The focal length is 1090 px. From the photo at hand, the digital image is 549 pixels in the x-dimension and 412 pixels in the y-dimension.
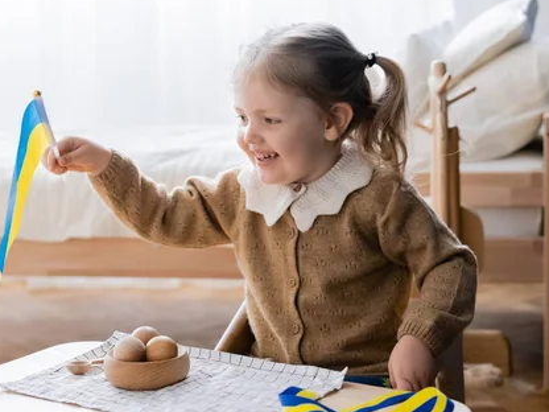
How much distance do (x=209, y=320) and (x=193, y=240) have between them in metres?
1.64

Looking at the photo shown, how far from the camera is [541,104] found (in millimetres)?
2323

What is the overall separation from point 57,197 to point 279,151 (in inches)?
46.8

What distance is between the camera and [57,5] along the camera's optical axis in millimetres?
3584

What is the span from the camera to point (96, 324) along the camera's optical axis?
292cm

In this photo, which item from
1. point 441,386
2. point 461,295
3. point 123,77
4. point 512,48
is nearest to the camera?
point 461,295

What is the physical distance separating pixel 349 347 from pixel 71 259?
1208 millimetres

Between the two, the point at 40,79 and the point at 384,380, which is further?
the point at 40,79

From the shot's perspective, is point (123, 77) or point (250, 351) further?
point (123, 77)

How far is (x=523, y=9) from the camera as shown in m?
2.53

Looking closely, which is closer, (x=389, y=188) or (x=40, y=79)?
(x=389, y=188)

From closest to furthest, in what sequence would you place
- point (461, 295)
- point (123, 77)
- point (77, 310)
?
point (461, 295) → point (77, 310) → point (123, 77)

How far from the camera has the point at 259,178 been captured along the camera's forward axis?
51.2 inches

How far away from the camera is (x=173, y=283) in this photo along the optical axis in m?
3.39

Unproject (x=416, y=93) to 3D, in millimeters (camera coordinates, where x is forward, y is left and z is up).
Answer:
(2377, -308, 245)

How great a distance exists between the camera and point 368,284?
1284mm

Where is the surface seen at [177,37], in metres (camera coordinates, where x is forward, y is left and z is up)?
(3.60, 0.32, 0.55)

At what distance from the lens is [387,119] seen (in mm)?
1293

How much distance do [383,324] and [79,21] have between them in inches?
100

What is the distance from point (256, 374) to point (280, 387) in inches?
2.0

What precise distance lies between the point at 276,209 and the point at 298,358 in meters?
0.18

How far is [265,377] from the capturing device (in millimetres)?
1075

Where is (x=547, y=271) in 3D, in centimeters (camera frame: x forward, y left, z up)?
(220, -55, -13)
